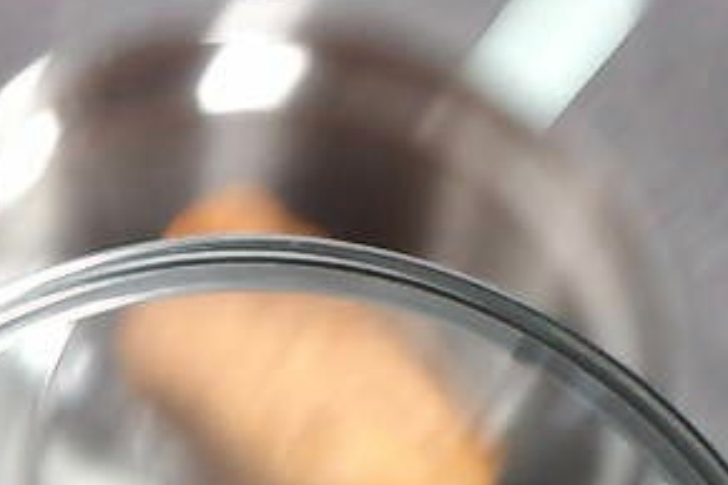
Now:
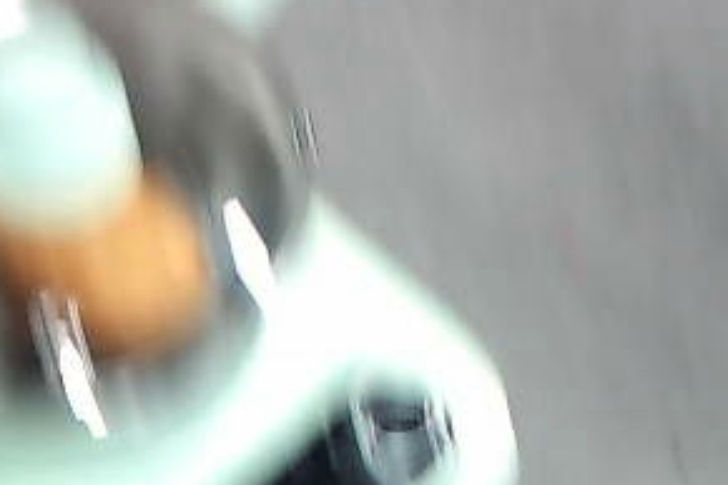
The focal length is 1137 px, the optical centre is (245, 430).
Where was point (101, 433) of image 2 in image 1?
out of view
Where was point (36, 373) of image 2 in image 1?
out of view
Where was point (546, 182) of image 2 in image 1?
out of view
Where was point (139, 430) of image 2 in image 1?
out of view
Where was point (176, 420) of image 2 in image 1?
out of view
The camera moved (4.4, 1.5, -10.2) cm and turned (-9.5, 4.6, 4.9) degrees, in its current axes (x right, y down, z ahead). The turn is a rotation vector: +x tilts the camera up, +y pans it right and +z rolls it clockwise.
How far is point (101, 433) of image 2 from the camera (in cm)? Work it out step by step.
Match in image 1: out of view, so can't triangulate
Depth ≈ 30.3 cm
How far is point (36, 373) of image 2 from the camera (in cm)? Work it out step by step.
Match in image 1: out of view, so can't triangulate
Depth ≈ 30.6 cm
